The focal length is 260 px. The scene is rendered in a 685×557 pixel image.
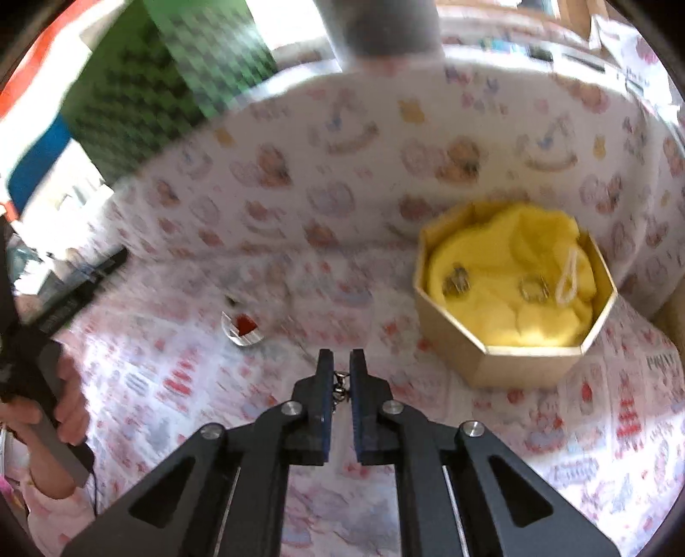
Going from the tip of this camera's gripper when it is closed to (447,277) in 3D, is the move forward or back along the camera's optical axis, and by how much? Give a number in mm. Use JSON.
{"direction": "forward", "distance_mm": 20}

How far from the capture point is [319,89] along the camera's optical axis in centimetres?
12.2

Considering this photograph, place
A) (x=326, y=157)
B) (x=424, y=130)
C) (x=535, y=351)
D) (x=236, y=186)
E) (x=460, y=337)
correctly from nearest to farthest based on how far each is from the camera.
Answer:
(x=535, y=351)
(x=460, y=337)
(x=424, y=130)
(x=326, y=157)
(x=236, y=186)

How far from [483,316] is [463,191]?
8.8cm

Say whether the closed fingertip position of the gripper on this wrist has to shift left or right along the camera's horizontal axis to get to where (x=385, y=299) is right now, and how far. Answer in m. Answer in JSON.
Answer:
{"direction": "right", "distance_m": 0.030}

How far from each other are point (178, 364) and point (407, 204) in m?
0.230

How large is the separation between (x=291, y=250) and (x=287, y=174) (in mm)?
81

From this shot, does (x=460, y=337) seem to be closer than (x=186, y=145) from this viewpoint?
Yes

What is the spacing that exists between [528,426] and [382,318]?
116 mm

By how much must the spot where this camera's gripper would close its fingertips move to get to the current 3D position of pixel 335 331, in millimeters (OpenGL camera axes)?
(-5, 8, -46)

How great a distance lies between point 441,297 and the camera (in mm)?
139

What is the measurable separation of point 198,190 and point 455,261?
0.222m

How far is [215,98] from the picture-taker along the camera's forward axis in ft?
0.417

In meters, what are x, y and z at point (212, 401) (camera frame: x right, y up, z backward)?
(-0.095, -0.083, -0.163)

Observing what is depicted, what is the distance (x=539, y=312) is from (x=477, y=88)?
0.126 metres

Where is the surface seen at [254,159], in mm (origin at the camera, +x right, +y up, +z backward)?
(-64, 96, -170)

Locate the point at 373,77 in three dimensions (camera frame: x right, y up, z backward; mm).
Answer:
(18, 116, -109)

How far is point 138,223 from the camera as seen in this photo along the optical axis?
25.6cm

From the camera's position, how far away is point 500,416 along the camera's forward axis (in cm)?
10.8

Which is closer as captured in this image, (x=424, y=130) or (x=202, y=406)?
(x=424, y=130)

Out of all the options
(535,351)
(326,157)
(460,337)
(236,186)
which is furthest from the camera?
(236,186)

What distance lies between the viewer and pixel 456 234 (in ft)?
0.544

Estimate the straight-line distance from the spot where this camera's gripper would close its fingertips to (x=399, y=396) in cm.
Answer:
4.0

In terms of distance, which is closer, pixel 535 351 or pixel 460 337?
pixel 535 351

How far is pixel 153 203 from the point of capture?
223 millimetres

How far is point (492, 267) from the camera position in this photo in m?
0.150

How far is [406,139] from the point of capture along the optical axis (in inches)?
5.43
